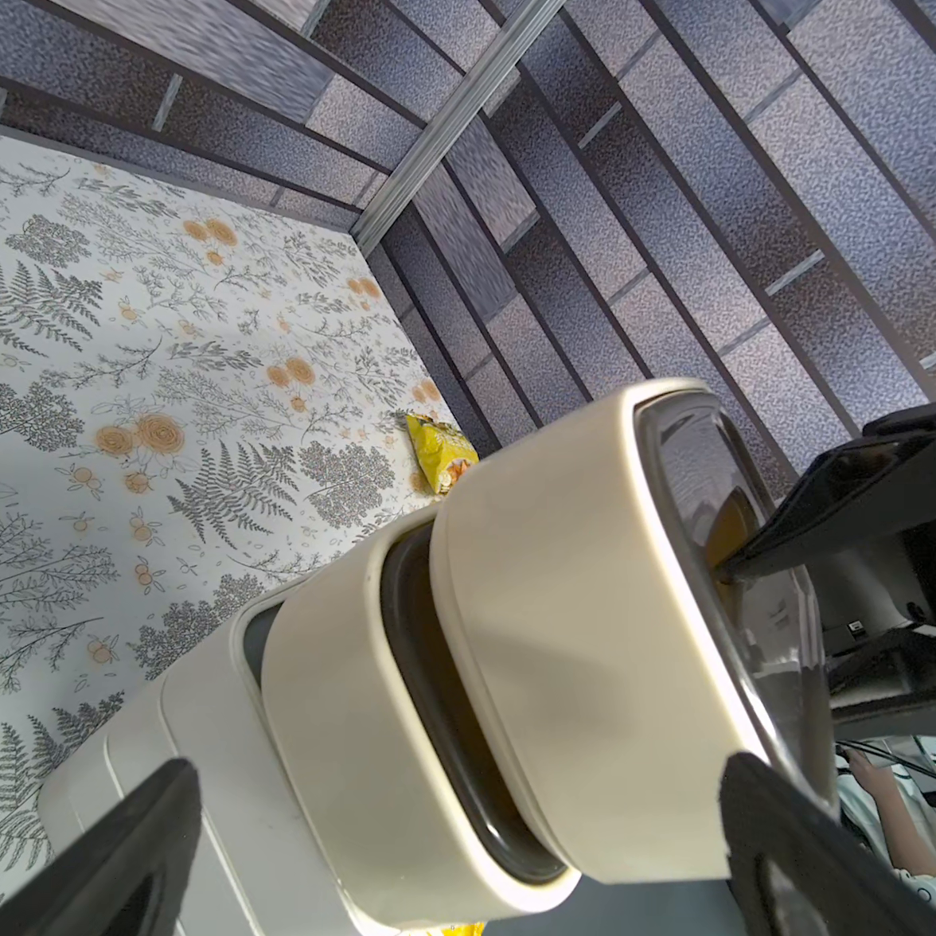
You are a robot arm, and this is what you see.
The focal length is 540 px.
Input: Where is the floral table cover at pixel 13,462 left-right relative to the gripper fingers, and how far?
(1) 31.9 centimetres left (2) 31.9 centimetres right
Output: 1
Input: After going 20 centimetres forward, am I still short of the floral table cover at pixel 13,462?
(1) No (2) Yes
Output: 2
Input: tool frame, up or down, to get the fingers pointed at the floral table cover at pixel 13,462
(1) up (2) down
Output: 2
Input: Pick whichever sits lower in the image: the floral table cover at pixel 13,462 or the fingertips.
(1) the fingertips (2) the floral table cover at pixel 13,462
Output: 1
